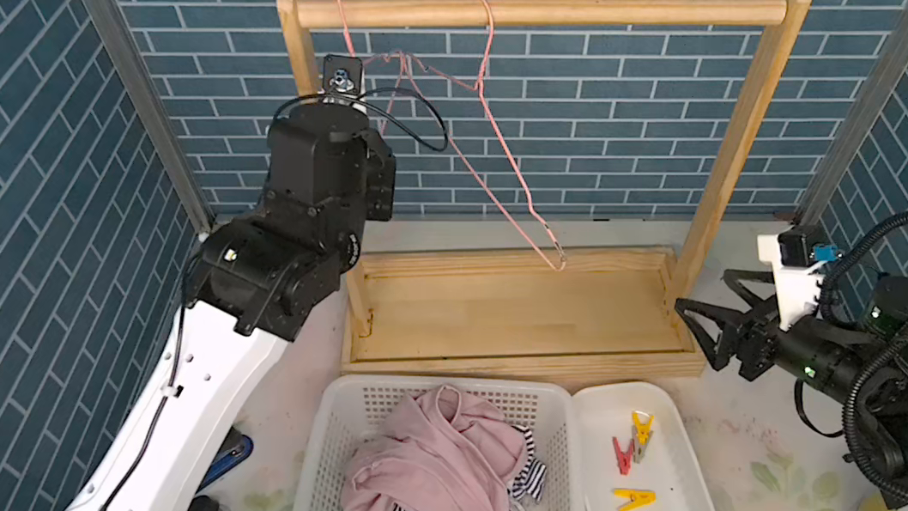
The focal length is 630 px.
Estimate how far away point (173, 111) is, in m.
1.08
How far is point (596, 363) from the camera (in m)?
0.98
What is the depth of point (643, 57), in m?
1.01
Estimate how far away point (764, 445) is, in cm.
94.8
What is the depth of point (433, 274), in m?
1.12
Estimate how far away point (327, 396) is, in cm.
87.7
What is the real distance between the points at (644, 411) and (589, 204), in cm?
46.0
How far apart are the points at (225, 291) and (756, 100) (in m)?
0.61
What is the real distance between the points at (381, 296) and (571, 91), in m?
0.48
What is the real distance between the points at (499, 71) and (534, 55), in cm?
6.3
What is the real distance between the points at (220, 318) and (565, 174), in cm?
87.0
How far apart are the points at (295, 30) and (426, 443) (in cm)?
51.0
